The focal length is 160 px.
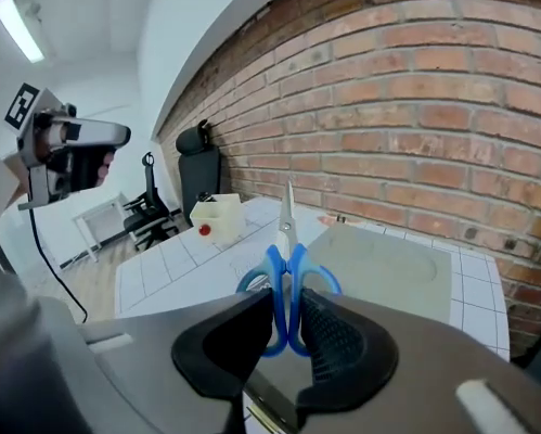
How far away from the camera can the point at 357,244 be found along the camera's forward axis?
0.268 meters

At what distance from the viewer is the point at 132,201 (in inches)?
76.77

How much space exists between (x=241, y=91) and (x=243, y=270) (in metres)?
0.644

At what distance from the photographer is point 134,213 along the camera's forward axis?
199.1cm

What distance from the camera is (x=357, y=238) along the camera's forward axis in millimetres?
283

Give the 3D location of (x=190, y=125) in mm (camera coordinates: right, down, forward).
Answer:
(-607, -671, 1065)

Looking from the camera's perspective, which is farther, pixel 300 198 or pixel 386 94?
pixel 300 198

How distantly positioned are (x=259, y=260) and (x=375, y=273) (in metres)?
0.231

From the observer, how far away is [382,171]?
1.054 feet

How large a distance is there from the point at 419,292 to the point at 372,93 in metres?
0.385

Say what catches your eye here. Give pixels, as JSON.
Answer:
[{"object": "long strip light", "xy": [15, 24]}]

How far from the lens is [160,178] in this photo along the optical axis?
2.609 meters

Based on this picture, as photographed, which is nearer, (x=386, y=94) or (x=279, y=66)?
(x=386, y=94)

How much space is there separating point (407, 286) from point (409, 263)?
5.0cm

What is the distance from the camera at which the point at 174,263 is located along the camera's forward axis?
1.282 ft

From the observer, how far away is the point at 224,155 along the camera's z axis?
83.5 centimetres

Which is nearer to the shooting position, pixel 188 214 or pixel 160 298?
pixel 160 298

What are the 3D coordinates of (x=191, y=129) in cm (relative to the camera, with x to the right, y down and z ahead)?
(-44.2, -47.3, 79.5)
